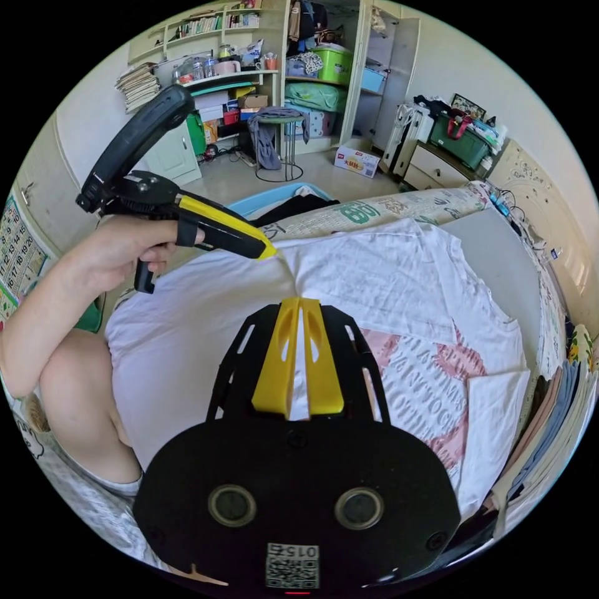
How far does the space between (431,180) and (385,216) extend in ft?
6.368

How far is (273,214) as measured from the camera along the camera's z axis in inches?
32.16

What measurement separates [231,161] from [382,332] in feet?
9.687

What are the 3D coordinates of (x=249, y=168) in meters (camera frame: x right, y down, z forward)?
(-0.679, -1.809, 1.814)

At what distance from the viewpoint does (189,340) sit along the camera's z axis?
23.6 cm

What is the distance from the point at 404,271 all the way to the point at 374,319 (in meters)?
0.156

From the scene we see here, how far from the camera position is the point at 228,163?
1886 mm

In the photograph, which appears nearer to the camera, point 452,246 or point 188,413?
point 188,413

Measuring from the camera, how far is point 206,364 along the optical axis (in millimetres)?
222

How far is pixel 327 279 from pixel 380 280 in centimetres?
10.4

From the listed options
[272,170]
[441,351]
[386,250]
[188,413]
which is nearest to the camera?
[188,413]

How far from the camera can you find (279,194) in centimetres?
94.6

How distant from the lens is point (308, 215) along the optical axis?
0.423 m

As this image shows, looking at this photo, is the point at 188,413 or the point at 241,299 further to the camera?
the point at 241,299

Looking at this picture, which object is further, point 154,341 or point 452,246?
point 452,246

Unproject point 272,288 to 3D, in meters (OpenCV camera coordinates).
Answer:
(-0.049, -0.034, 0.290)

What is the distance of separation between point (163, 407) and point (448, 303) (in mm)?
560

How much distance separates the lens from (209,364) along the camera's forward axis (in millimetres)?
221

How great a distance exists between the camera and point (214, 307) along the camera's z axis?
0.884ft

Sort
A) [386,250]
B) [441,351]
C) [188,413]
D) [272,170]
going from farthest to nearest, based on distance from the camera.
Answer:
1. [272,170]
2. [386,250]
3. [441,351]
4. [188,413]

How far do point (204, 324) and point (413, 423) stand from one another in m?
0.349

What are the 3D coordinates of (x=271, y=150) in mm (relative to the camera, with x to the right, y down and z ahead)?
(-355, -1854, 1585)

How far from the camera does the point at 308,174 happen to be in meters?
1.773
